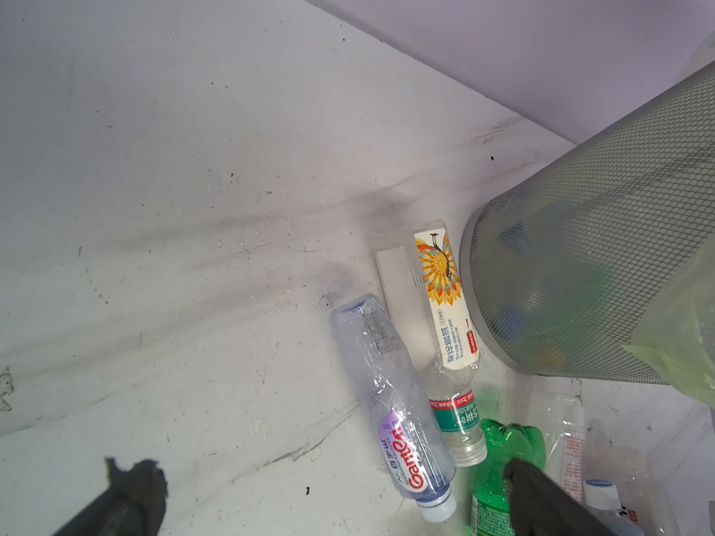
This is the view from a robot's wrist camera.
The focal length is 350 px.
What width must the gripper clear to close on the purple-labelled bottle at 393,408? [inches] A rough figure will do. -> about 2 inches
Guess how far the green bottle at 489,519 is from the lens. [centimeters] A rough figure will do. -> about 31 centimeters
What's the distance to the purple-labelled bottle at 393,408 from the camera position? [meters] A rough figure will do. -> about 0.28 meters
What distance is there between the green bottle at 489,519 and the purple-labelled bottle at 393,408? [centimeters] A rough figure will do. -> about 14 centimeters
